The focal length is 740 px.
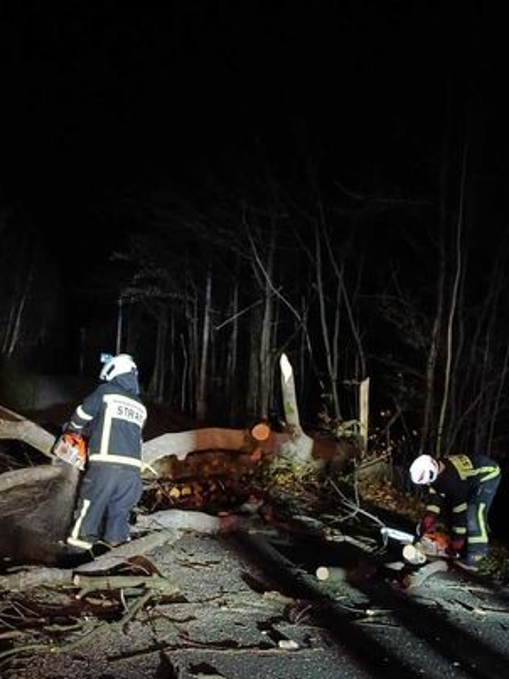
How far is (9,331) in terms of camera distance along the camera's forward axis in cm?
3624

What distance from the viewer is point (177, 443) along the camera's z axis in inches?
398

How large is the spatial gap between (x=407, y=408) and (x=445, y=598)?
8980 mm

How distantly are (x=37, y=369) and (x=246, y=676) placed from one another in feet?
147

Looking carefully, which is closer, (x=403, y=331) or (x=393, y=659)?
(x=393, y=659)

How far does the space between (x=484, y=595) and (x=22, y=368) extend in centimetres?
3672

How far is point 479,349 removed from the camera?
592 inches

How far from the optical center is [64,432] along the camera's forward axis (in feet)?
22.2

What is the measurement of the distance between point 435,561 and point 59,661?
4088mm

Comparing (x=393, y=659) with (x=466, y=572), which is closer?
(x=393, y=659)

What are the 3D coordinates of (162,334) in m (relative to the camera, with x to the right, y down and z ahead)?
(-4.97, -0.10, 41.17)

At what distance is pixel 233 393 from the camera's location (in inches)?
1158

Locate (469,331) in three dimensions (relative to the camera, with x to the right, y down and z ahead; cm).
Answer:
(445, -11, 1560)

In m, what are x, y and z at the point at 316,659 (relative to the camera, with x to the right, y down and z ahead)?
(0.41, 2.13, 4.65)

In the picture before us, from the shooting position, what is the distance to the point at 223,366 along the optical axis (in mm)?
33464

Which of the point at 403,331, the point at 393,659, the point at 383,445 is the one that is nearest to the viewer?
the point at 393,659

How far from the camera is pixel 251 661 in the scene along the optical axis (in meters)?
4.56

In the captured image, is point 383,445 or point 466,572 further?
point 383,445

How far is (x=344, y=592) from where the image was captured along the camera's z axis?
20.5 feet

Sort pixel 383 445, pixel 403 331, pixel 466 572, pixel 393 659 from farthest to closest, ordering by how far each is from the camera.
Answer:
1. pixel 403 331
2. pixel 383 445
3. pixel 466 572
4. pixel 393 659

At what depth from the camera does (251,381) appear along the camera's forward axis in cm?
2579

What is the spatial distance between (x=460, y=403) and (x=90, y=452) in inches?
397

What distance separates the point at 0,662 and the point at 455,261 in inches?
483
